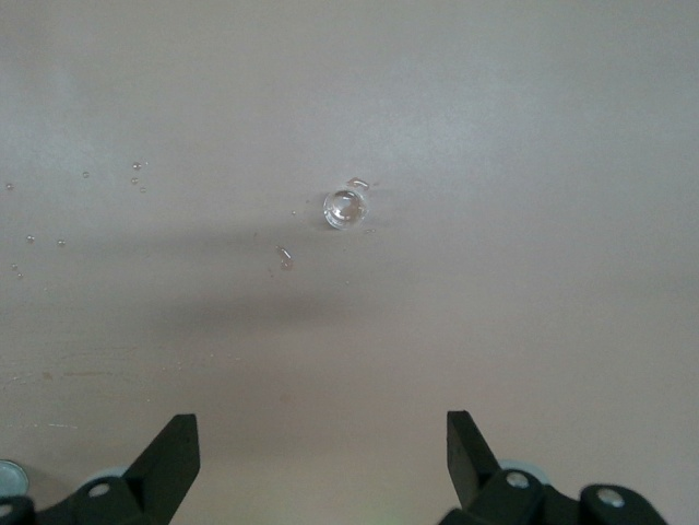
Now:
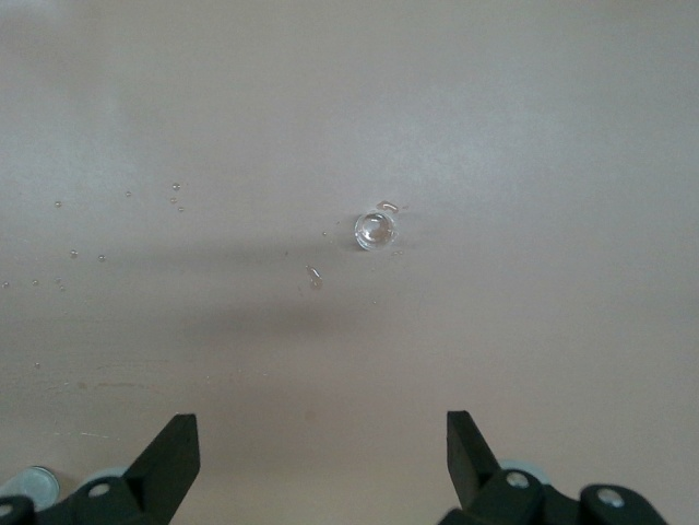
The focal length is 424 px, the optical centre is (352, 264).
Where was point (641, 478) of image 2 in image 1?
[612, 448]
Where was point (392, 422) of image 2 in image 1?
[368, 403]
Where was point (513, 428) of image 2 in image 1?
[489, 404]
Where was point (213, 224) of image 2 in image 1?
[177, 205]
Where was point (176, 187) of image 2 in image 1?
[136, 167]
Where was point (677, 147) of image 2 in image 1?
[649, 118]
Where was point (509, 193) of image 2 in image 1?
[482, 167]
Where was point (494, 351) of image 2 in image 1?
[469, 329]
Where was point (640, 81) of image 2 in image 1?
[613, 50]
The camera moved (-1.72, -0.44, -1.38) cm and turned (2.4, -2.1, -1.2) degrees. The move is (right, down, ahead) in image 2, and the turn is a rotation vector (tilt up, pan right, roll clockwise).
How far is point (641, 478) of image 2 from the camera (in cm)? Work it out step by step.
Match in image 1: (612, 448)
Lens distortion: small
Corrected for the turn = (612, 448) rotated by (-2.4, 2.1, 1.2) degrees = (635, 480)
Shift in x = 635 - 641 = -6 px, too small to triangulate
Depth ≈ 61.6 cm
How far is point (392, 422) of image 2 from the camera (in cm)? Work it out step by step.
Match in image 1: (368, 403)
Lens distortion: small
Corrected for the turn = (368, 403) rotated by (-2.4, 2.1, 1.2) degrees = (381, 424)
Shift in x = 381 - 392 = -11 px
Pixels from centre = 381 - 352 = 29 px
Depth = (focal length · move right - pixels from centre · move ahead) / shift = (424 · (-1.72) - 29 · (-1.38)) / (-11) = (-729.28 - (-40.02)) / (-11) = -689.26 / (-11) = 62.7 cm
